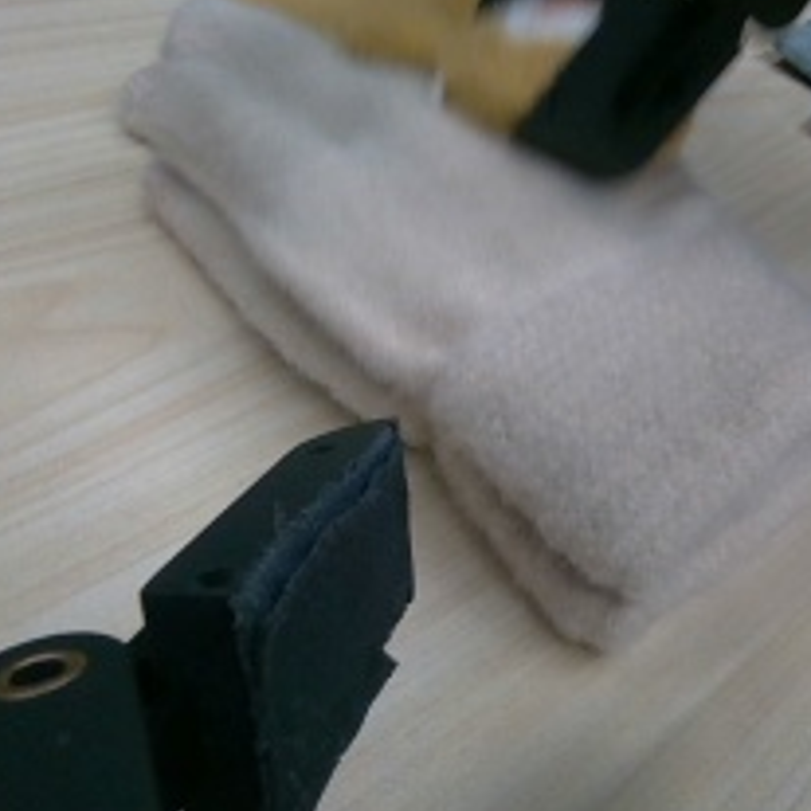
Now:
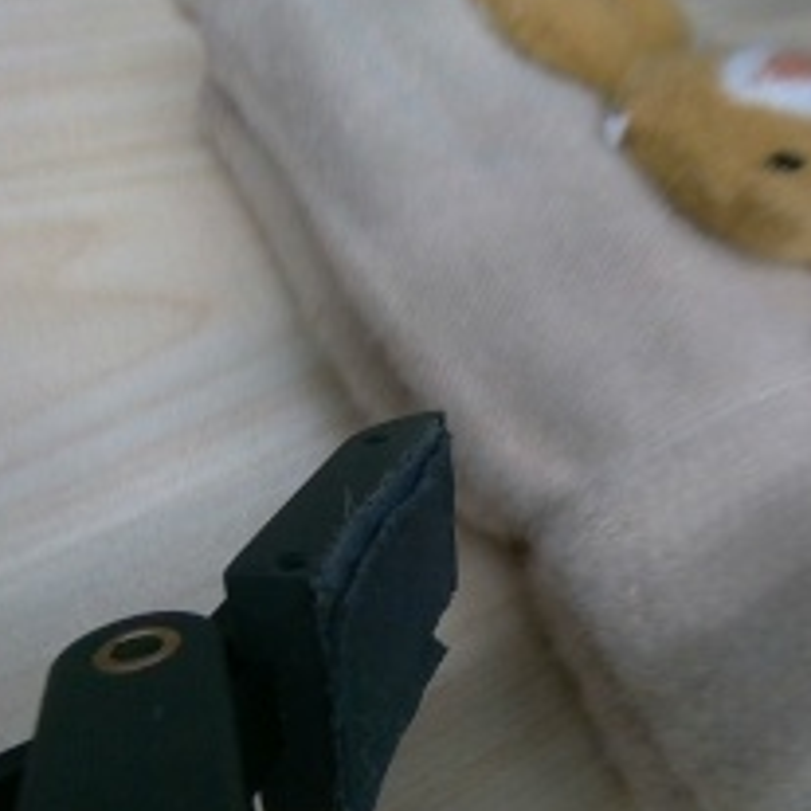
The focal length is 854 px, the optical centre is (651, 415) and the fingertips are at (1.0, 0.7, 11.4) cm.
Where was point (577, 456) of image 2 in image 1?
[444, 338]
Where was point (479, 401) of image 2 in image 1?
[364, 314]
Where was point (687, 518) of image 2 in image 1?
[530, 364]
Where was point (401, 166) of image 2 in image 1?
[285, 166]
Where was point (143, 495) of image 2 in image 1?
[123, 458]
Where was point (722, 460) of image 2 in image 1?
[555, 320]
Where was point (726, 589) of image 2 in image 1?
[567, 406]
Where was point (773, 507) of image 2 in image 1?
[599, 346]
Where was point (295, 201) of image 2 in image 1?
[224, 222]
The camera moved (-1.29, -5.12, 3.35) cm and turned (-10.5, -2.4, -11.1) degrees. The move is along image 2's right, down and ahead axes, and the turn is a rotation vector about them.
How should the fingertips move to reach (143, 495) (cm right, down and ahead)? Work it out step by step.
Match in image 1: (123, 458)
Lens distortion: small
Without the rotation = (123, 458) rotated by (10.5, 2.4, 11.1) degrees = (179, 204)
Parallax in y = 204 - 495 = -291 px
Pixels from centre = 204 - 415 = -211 px
Depth = (focal length × move down - pixels from centre × move ahead) / parallax = (854 × (-5.12) - (-211) × 3.35) / (-291) = (-4372.48 - (-706.85)) / (-291) = -3665.63 / (-291) = 12.6 cm
Right of the camera = (x - centre x) × depth / focal length = (143 - 651) × 12.6 / 854 = -7.5 cm
Down from the camera = (y - centre y) × depth / focal length = (495 - 415) × 12.6 / 854 = 1.2 cm
Offset = (right, down, depth) - fingertips = (-7.5, 1.2, 12.6) - (1.0, 0.7, 11.4) = (-8.5, 0.5, 1.2) cm
Between the fingers? no
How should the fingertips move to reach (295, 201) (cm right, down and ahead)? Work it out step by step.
Match in image 1: (224, 222)
Lens distortion: small
Without the rotation = (224, 222) rotated by (10.5, 2.4, 11.1) degrees = (302, -27)
Parallax in y = -27 - 201 = -228 px
Pixels from centre = -27 - 415 = -442 px
Depth = (focal length × move down - pixels from centre × move ahead) / parallax = (854 × (-5.12) - (-442) × 3.35) / (-228) = (-4372.48 - (-1480.7)) / (-228) = -2891.78 / (-228) = 12.7 cm
Right of the camera = (x - centre x) × depth / focal length = (295 - 651) × 12.7 / 854 = -5.3 cm
Down from the camera = (y - centre y) × depth / focal length = (201 - 415) × 12.7 / 854 = -3.2 cm
Offset = (right, down, depth) - fingertips = (-5.3, -3.2, 12.7) - (1.0, 0.7, 11.4) = (-6.3, -3.9, 1.3) cm
Between the fingers? no
